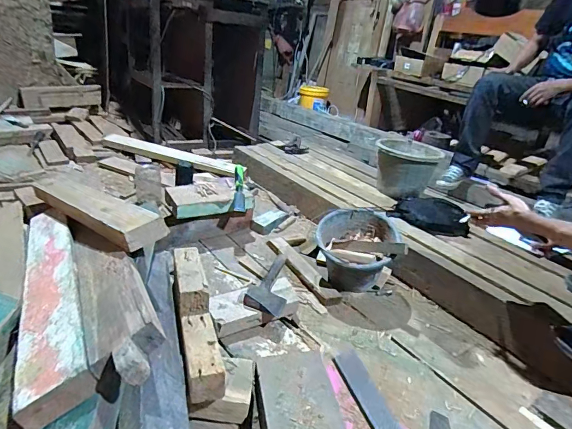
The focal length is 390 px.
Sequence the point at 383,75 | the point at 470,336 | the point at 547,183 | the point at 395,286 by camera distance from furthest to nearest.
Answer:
the point at 383,75
the point at 547,183
the point at 395,286
the point at 470,336

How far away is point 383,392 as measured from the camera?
894 mm

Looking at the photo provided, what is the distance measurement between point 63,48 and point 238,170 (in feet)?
4.482

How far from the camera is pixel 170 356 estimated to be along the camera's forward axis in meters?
0.763

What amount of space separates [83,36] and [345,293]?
199.1 cm

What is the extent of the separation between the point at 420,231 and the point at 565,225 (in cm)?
58.0

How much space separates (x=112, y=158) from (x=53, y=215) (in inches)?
29.77

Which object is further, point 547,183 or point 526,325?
point 547,183

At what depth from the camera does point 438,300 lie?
1.197 m

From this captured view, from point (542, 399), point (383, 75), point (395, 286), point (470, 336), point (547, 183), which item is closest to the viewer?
point (542, 399)

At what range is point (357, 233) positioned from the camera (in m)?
1.241

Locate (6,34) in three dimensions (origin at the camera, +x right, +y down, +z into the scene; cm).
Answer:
(-128.3, -82.6, 181.8)

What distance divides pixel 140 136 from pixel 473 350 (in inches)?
67.87

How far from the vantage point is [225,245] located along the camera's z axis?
1.376 m

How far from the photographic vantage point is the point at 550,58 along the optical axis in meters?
1.809

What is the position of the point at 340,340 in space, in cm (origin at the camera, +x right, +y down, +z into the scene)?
(14.3, 33.0, 103.3)

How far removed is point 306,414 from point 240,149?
1.425 meters

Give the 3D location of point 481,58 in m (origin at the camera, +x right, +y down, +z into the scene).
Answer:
(1.161, -0.931, 2.333)

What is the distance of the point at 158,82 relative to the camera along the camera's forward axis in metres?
1.852

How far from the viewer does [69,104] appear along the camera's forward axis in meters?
2.220

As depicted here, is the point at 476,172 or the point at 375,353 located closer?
the point at 375,353

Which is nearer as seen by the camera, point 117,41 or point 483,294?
point 483,294

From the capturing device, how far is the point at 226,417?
77.2 cm
